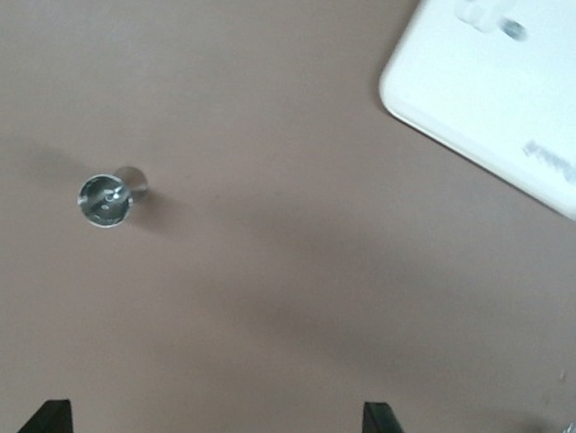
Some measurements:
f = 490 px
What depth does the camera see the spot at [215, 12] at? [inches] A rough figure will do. 21
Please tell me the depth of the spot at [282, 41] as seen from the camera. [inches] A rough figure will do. 21
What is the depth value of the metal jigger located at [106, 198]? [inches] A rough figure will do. 17
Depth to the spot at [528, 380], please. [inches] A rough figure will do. 26
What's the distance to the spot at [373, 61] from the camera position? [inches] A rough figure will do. 22
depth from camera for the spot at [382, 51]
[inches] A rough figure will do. 22
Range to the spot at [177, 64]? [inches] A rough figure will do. 21
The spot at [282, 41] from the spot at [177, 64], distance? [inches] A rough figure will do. 5
